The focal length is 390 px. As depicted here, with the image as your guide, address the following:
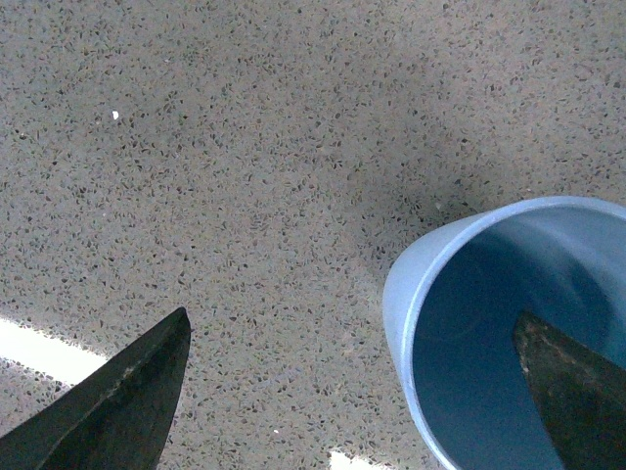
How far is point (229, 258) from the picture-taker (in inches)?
7.88

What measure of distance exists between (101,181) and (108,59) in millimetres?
65

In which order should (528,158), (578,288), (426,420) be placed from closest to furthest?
(426,420), (578,288), (528,158)

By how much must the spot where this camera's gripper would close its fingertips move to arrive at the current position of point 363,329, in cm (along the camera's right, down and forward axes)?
(1.7, 2.4, 9.7)

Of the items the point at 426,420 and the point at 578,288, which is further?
the point at 578,288

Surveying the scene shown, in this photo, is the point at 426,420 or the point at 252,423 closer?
the point at 426,420

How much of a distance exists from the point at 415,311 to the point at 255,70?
16.0 centimetres

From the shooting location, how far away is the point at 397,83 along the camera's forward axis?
201 mm

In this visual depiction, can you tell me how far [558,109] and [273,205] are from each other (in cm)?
15.4

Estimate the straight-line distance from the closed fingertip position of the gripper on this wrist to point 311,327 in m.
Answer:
0.10

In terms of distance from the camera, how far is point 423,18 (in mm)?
202

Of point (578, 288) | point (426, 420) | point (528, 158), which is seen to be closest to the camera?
point (426, 420)

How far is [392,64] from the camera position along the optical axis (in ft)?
0.66

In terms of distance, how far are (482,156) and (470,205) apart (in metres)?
0.03

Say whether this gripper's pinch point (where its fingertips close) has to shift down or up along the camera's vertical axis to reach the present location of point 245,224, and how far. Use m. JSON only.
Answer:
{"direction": "up", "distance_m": 0.030}

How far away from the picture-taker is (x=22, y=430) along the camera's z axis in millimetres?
61

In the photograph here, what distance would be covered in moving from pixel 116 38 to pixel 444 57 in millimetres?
172

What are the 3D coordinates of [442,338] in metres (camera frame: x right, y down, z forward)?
(0.066, 0.049, 0.197)

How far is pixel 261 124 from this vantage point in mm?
201

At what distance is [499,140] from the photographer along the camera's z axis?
0.20 meters

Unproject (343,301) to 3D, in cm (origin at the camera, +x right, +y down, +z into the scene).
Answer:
(1.6, 3.1, 19.9)

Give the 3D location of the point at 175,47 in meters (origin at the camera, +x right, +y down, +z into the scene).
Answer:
(-0.072, -0.101, 0.203)

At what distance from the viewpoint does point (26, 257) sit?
0.20 meters

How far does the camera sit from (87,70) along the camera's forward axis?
0.670 ft

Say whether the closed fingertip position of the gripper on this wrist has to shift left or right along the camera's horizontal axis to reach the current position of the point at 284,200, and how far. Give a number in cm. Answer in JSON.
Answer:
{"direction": "left", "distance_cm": 2.3}

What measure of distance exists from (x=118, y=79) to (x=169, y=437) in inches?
7.41

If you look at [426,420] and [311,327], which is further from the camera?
[311,327]
